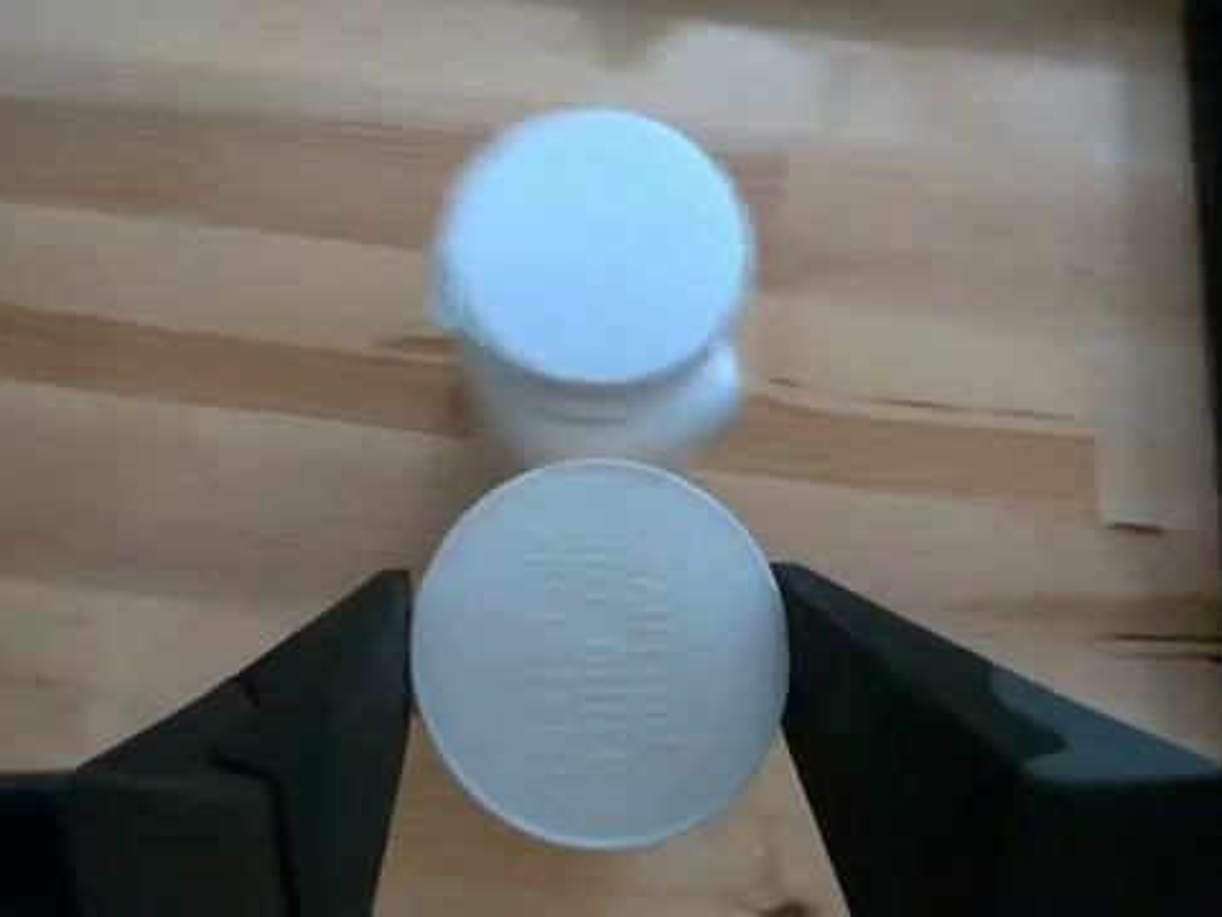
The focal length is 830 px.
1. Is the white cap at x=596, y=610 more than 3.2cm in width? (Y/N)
Y
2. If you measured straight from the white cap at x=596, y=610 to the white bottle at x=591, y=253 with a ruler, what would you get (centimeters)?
4.4cm
